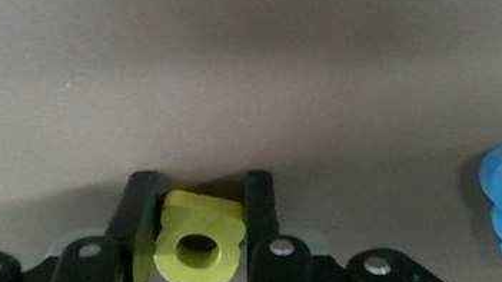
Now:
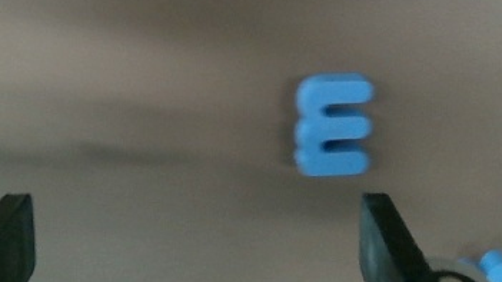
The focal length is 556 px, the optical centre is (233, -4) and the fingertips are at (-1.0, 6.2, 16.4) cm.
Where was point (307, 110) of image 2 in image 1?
[500, 195]
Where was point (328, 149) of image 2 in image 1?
out of view
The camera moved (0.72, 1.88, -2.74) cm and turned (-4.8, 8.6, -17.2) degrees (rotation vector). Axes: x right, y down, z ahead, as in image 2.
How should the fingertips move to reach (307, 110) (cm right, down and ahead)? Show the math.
Same point in image 1: (500, 195)
Lens distortion: small
With the camera's turn undone = (500, 195) rotated by (4.8, -8.6, 17.2) degrees = (341, 188)
Parallax in y = 188 − 110 = 78 px
Pixels from centre = 188 − (-4) = 192 px
Depth = (focal length × move down − pixels from centre × move ahead) ÷ parallax = (556 × 1.88 − 192 × (-2.74)) ÷ 78 = (1045.28 − (-526.08)) ÷ 78 = 1571.36 ÷ 78 = 20.1 cm
Right of the camera = (x − centre x) × depth ÷ focal length = (307 − 233) × 20.1 ÷ 556 = 2.7 cm
Down from the camera = (y − centre y) × depth ÷ focal length = (110 − (-4)) × 20.1 ÷ 556 = 4.1 cm
Offset = (right, down, depth) − fingertips = (2.7, 4.1, 20.1) − (-1.0, 6.2, 16.4) = (3.7, -2.1, 3.7) cm
Between the fingers? no
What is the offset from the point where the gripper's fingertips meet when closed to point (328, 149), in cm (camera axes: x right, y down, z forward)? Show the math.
Same point in image 1: out of view, so can't triangulate
Depth ≈ 20.1 cm
Right of the camera = (x − centre x) × depth ÷ focal length = (328 − 233) × 20.1 ÷ 556 = 3.4 cm
Down from the camera = (y − centre y) × depth ÷ focal length = (149 − (-4)) × 20.1 ÷ 556 = 5.5 cm
Offset = (right, down, depth) − fingertips = (3.4, 5.5, 20.1) − (-1.0, 6.2, 16.4) = (4.4, -0.7, 3.7) cm
Between the fingers? no
